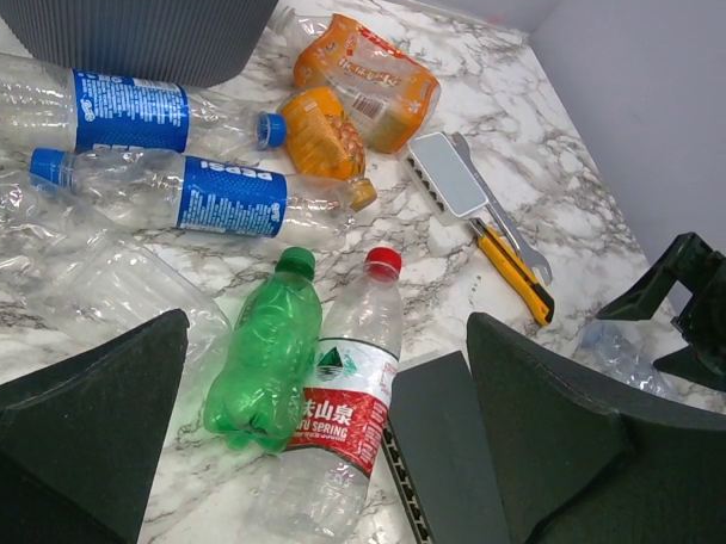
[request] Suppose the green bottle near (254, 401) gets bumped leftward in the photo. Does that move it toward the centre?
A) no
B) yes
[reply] A
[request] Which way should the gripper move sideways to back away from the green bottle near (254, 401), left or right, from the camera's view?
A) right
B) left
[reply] A
